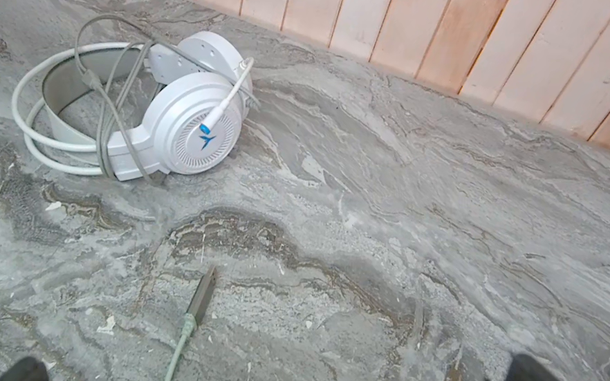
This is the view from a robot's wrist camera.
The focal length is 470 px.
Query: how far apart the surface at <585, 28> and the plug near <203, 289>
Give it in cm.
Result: 55.2 cm
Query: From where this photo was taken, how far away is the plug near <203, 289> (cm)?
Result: 37.3 cm
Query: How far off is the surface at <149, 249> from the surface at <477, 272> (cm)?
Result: 30.6 cm
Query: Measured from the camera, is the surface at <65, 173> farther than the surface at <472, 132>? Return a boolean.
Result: false
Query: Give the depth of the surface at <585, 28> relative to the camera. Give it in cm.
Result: 59.1 cm
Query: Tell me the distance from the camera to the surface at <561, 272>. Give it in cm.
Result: 49.8 cm
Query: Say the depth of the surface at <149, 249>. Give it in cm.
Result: 40.0 cm
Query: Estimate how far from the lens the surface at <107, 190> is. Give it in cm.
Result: 42.4 cm
